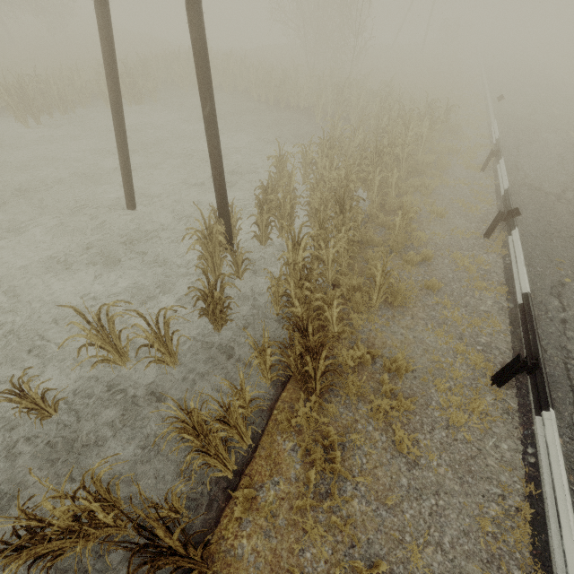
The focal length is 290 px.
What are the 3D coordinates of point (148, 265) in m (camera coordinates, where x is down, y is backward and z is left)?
(-0.55, -7.50, 3.62)

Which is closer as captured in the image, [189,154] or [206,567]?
[206,567]

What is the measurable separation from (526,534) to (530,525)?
148mm

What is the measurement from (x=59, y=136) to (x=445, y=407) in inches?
698

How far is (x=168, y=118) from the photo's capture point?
1520 centimetres

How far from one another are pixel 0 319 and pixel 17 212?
4.69m

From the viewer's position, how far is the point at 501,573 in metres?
3.51

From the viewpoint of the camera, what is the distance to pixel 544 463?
12.5ft

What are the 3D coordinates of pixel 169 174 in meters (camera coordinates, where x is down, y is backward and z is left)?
(-4.33, -11.04, 4.50)

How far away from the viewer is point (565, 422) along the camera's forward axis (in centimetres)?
464

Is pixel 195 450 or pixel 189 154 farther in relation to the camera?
pixel 189 154

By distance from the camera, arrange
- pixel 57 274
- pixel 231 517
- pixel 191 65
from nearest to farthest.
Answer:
pixel 231 517 < pixel 57 274 < pixel 191 65

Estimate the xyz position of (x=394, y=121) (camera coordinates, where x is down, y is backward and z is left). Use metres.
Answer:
(-6.97, -12.09, -4.51)

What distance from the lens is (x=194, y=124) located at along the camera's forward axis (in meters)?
14.8

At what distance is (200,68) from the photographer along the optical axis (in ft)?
16.3

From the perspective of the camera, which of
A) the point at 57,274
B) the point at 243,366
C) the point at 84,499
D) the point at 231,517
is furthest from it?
the point at 57,274

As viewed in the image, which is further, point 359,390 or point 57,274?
point 57,274

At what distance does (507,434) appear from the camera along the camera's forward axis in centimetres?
460

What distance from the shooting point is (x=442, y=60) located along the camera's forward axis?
29.2m

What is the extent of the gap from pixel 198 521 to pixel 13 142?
16535mm

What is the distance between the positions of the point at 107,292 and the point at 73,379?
2201mm

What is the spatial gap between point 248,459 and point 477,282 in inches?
252

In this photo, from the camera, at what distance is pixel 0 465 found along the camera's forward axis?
4.35 metres
